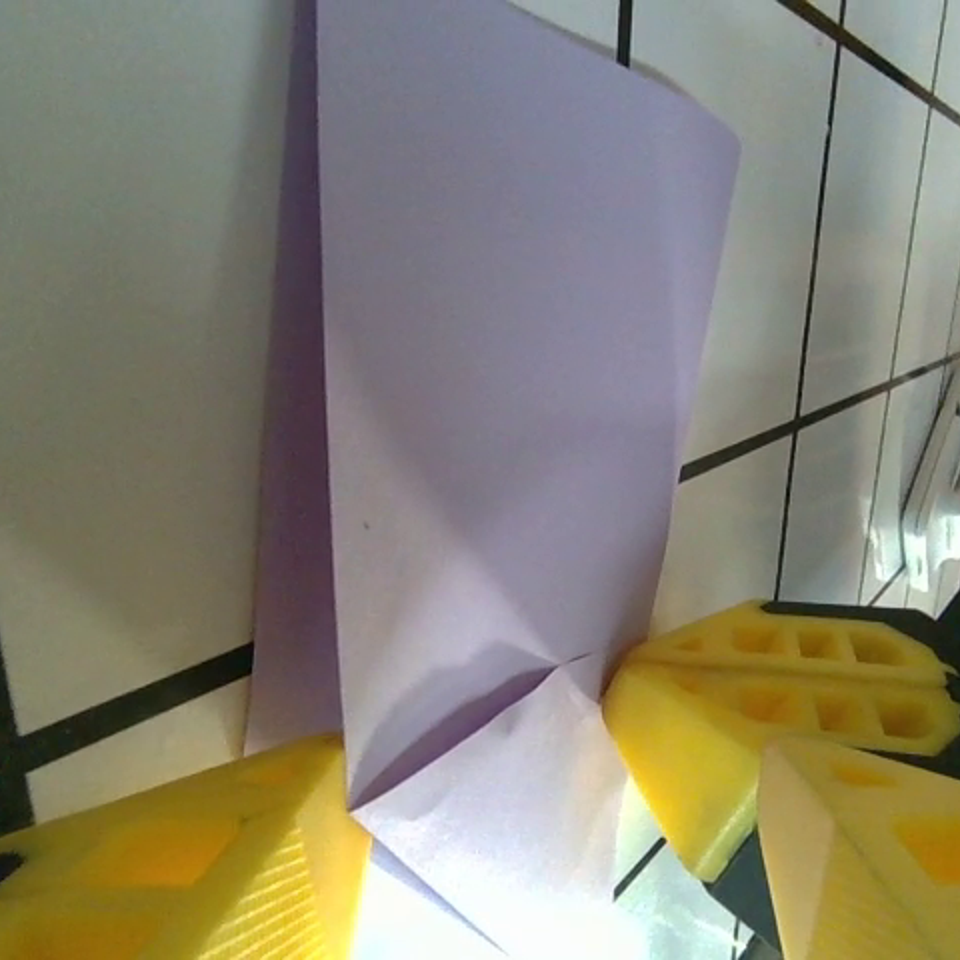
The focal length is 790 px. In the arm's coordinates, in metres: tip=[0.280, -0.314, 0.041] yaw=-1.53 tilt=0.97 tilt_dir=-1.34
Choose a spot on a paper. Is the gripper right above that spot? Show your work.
Paper: at (525, 199)
Going straight down, the gripper lands at: (386, 693)
Error right in the image: about 0.032 m
Error up in the image: about 0.066 m
Image right, in the arm's axes = (cos(yaw), sin(yaw)) = (cos(-1.53), sin(-1.53)) = (0.041, -0.999)
Image up, in the arm's axes = (-sin(yaw), cos(yaw)) = (0.999, 0.041)
Move = error right * image right + error up * image up = 0.032 * (0.041, -0.999) + 0.066 * (0.999, 0.041) = (0.067, -0.029) m
New position = tip + move = (0.280, -0.314) + (0.067, -0.029) = (0.347, -0.343) m
Length of the move = sqrt(0.067^2 + (-0.029)^2) = 0.073 m
Lined up (within 0.02 m)? 0.073 >= 0.02, so no
